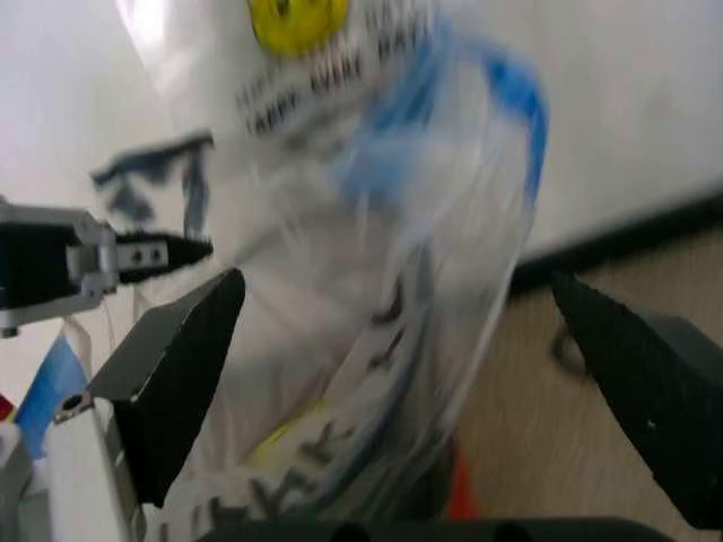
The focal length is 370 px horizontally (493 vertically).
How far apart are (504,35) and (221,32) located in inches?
11.03

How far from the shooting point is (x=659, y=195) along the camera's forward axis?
0.448 meters

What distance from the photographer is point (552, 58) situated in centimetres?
38.2

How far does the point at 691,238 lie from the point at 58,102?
2.525 feet

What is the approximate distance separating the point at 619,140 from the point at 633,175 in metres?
0.045

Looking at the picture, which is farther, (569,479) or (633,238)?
(633,238)

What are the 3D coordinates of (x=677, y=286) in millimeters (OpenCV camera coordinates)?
(368, 10, 417)

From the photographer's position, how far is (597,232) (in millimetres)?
472

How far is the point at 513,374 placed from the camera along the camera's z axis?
446 mm

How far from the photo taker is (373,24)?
0.342 m

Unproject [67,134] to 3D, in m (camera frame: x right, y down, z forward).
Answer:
(-0.359, -0.129, 0.449)

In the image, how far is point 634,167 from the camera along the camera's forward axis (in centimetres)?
43.3

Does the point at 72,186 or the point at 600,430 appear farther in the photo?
the point at 72,186

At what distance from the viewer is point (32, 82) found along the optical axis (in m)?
0.422

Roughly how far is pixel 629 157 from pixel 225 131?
1.510ft

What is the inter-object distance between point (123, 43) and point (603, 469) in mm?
596

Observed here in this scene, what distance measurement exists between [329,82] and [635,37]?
31.5cm

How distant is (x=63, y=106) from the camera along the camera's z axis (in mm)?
433

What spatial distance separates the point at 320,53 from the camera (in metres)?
0.366

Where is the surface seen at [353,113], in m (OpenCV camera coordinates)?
(-0.005, -0.128, 0.390)
